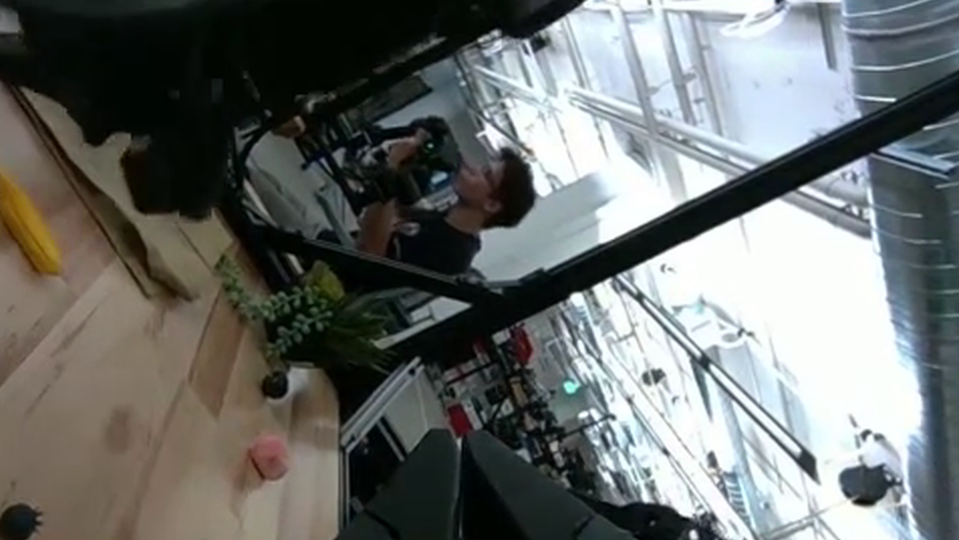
What is the Euclidean distance from the gripper fingertips to the yellow banana? [centimeters] Number only.
=> 34.5
